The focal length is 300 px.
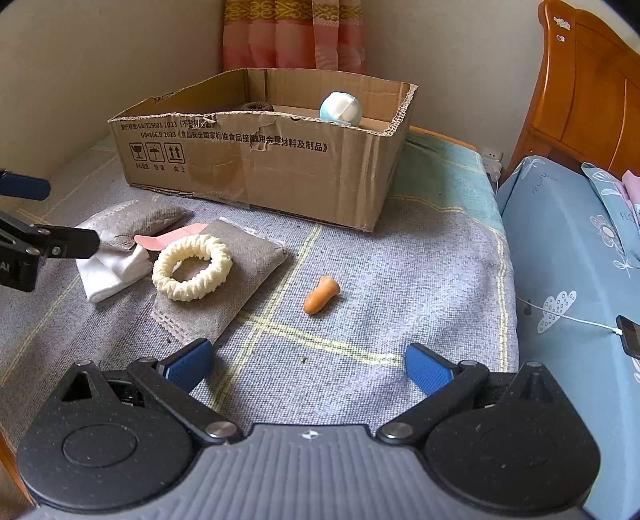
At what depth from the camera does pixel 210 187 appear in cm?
22.2

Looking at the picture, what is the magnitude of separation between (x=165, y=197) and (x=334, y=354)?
20.5 cm

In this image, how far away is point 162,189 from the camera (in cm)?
24.4

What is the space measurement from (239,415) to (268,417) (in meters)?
0.014

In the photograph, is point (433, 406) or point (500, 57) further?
point (500, 57)

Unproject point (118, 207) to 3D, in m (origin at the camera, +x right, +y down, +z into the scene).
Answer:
(-0.148, -0.052, 0.190)

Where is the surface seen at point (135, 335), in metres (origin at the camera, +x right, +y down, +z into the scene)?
(-0.103, 0.036, 0.151)

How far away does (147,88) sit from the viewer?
0.424 m

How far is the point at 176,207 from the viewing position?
8.24 inches

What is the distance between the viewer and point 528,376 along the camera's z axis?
72 millimetres

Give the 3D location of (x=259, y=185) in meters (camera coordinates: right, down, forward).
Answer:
(-0.037, -0.065, 0.206)

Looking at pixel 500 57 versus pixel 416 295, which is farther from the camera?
pixel 500 57

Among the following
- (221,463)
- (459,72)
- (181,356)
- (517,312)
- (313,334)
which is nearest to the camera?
(221,463)

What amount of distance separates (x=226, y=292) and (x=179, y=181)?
0.130m

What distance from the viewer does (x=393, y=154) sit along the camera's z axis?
0.188 meters

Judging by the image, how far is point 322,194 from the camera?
0.635 feet

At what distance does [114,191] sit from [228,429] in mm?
298

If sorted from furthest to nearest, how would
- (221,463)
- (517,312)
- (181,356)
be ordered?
(517,312) > (181,356) > (221,463)

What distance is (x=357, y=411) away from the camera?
0.421 ft

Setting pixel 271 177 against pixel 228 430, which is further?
pixel 271 177

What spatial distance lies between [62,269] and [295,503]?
0.253 meters

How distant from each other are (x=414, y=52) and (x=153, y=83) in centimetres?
83.3

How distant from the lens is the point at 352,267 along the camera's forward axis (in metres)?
0.194
